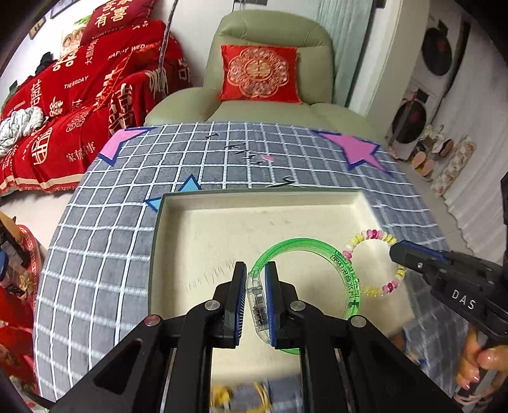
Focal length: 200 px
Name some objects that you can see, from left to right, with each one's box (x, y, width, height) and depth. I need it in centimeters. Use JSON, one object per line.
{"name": "white shallow box", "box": [149, 188, 265, 195], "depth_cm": 23.2}
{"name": "dark red pillow", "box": [220, 45, 82, 58], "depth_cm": 78.2}
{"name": "pink slipper", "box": [411, 151, 15, 18], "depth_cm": 148.8}

